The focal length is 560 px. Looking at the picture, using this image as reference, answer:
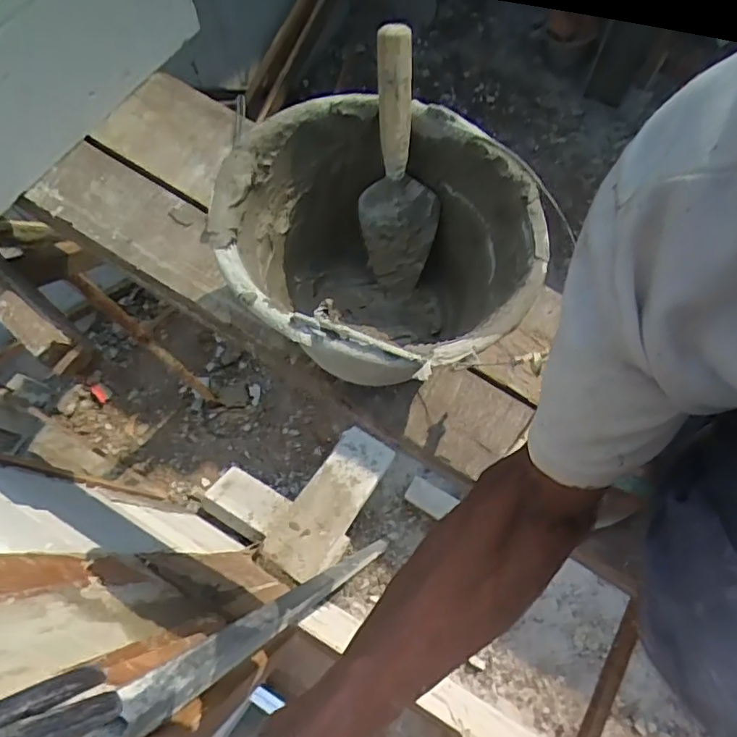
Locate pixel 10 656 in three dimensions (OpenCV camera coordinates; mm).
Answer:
(-346, 278, 544)

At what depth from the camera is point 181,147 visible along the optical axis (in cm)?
77.0

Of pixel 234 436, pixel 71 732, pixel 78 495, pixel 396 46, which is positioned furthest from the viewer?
pixel 234 436

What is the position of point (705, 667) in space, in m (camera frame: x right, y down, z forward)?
(0.147, 0.130, 0.246)

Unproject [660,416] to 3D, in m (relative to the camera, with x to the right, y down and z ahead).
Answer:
(0.161, 0.026, 0.309)

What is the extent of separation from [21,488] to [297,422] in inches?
55.20

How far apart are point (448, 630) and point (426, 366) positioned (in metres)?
0.191

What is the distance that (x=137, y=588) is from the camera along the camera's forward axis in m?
0.967

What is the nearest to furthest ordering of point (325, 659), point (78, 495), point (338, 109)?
point (338, 109) < point (325, 659) < point (78, 495)

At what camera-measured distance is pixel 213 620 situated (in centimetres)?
104.1

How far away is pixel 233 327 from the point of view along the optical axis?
0.705 metres

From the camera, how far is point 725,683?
0.785ft

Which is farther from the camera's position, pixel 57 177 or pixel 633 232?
pixel 57 177

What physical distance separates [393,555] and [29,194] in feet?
6.834

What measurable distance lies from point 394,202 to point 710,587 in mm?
469

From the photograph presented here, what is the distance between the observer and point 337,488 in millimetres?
2115

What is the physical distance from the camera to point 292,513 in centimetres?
204.8

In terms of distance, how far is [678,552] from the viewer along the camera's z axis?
10.69 inches

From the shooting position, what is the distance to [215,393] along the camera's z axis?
267.0 centimetres

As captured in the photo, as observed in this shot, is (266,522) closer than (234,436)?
Yes

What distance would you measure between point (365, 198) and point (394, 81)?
0.138 meters

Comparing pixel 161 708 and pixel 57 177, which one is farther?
pixel 57 177

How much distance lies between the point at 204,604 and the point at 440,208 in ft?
2.982
